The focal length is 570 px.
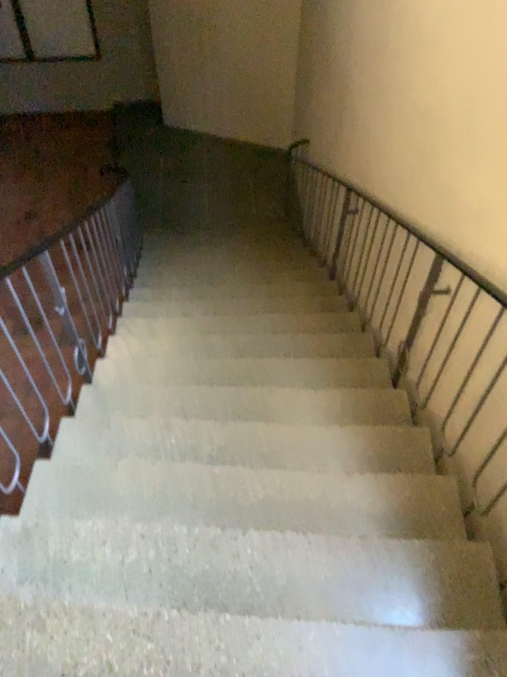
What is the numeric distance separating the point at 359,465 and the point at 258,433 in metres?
0.46

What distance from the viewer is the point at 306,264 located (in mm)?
4926

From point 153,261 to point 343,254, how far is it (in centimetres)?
170

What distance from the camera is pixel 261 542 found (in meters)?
1.84

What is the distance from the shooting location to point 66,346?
261 centimetres

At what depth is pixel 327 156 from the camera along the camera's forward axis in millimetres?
4973

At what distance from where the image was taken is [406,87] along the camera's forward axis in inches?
116

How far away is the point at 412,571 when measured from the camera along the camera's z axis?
1783 millimetres

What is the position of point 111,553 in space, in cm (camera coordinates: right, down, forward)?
(-45, 70, 180)

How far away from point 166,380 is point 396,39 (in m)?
2.22

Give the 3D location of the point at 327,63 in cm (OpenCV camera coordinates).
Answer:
(66, -234, 495)

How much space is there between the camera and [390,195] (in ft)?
10.9

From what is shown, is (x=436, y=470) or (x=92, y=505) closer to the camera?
(x=92, y=505)

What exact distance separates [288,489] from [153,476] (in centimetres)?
52

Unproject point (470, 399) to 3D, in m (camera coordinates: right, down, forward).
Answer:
(0.89, 0.28, 2.31)

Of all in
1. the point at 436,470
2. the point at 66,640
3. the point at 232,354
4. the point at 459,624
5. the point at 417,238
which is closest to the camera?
the point at 66,640

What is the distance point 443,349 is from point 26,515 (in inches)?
72.5

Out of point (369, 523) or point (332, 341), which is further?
point (332, 341)

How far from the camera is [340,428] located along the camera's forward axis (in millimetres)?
2561

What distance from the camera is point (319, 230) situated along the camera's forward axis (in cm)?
493

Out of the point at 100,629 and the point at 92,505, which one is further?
the point at 92,505

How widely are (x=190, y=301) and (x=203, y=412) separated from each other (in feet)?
5.20

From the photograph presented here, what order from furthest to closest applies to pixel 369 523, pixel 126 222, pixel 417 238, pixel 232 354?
pixel 126 222 > pixel 232 354 > pixel 417 238 > pixel 369 523
